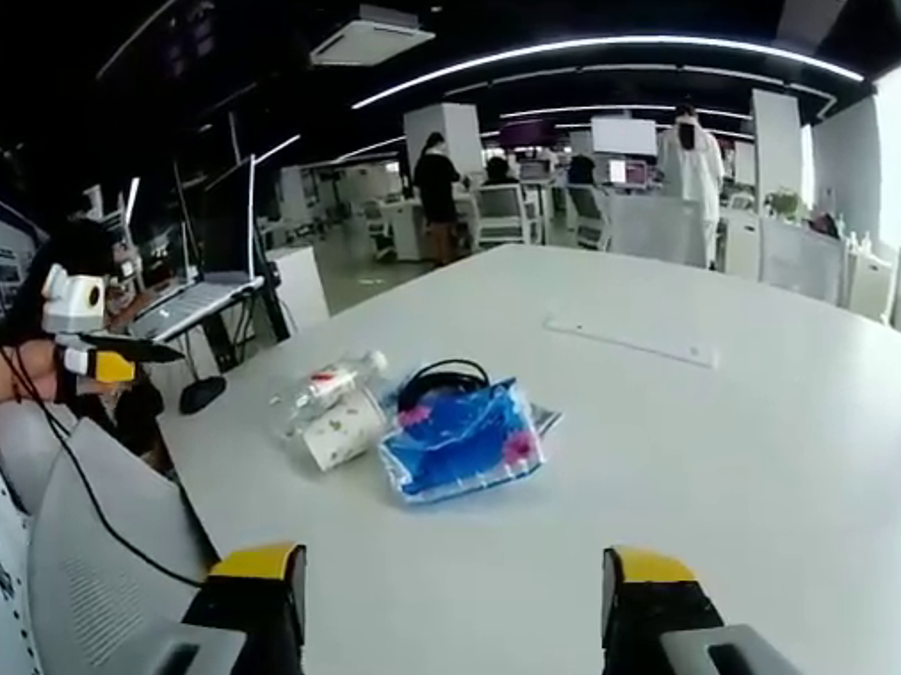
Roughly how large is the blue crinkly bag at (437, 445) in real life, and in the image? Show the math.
Physical size ≈ 14.0 cm
Edges: (382, 460), (531, 421)
Size in pixels = √((531 − 382)² + (460 − 421)²) = 154 px
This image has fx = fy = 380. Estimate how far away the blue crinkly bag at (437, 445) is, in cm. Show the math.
Depth = focal length × physical size ÷ size in pixels = 380 × 14.0 ÷ 154 = 34.5 cm
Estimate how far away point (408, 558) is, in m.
0.284
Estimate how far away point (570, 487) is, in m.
0.326
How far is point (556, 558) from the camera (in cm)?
26.4
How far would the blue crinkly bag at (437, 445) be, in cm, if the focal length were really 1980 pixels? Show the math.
Depth = focal length × physical size ÷ size in pixels = 1980 × 14.0 ÷ 154 = 180.0 cm
